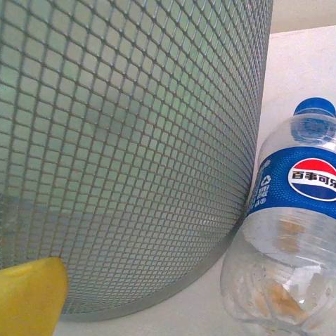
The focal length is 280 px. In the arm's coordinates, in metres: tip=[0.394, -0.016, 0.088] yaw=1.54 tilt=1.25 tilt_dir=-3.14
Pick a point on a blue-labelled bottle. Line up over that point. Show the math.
Blue-labelled bottle: pixel (304, 218)
Going straight down, the gripper lands at: (219, 333)
Error right in the picture ≈ 0.042 m
Error up in the picture ≈ 0.028 m
Picture right, in the arm's axes = (cos(yaw), sin(yaw)) = (cos(1.54), sin(1.54)) = (0.031, 1.000)
Picture up, in the arm's axes = (-sin(yaw), cos(yaw)) = (-1.000, 0.031)
Move = error right × picture right + error up × picture up = 0.042 × (0.031, 1.000) + 0.028 × (-1.000, 0.031) = (-0.027, 0.043) m
New position = tip + move = (0.394, -0.016) + (-0.027, 0.043) = (0.367, 0.027) m
Length of the move = √((-0.027)² + 0.043²) = 0.051 m
Already lined up (within 0.02 m)? 0.051 ≥ 0.02, so no
